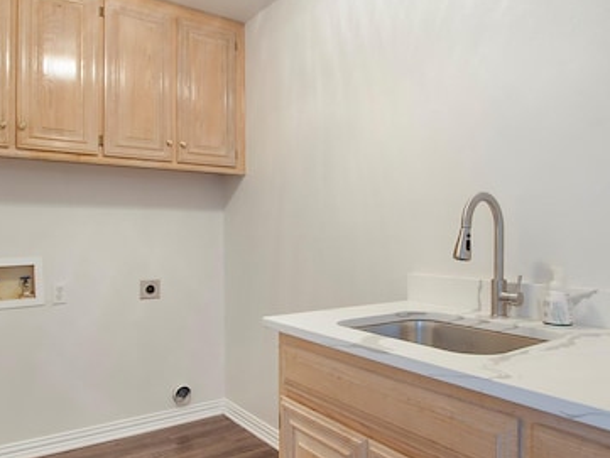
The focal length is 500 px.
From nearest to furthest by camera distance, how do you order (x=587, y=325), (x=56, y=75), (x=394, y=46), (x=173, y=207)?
(x=587, y=325) → (x=394, y=46) → (x=56, y=75) → (x=173, y=207)

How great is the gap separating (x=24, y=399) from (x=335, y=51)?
2.31 metres

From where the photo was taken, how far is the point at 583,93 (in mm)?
1345

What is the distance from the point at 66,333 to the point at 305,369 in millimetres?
1878

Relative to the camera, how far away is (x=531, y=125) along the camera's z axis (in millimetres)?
1472

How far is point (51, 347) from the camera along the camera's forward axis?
273 cm

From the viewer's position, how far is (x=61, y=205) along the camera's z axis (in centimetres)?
277

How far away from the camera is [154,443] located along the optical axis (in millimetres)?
2757

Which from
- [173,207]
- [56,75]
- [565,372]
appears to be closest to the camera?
[565,372]

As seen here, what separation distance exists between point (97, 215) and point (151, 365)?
0.92 metres

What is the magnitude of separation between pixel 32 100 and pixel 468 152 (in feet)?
6.56

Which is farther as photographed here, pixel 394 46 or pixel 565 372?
pixel 394 46

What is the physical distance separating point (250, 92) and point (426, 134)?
1430 mm

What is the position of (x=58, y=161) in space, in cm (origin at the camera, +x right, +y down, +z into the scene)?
(-124, -34, 266)

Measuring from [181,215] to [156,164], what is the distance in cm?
45

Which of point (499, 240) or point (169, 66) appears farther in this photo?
point (169, 66)

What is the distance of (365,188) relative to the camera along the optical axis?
2.10 m

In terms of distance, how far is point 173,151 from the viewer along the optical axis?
9.11 feet

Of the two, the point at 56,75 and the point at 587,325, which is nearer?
the point at 587,325

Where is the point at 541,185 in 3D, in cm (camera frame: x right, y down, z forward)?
(70, -13, 144)

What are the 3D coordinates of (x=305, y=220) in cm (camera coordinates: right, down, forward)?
(1, -4, 247)

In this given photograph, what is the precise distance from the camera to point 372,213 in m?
2.07

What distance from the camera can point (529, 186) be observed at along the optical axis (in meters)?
1.47
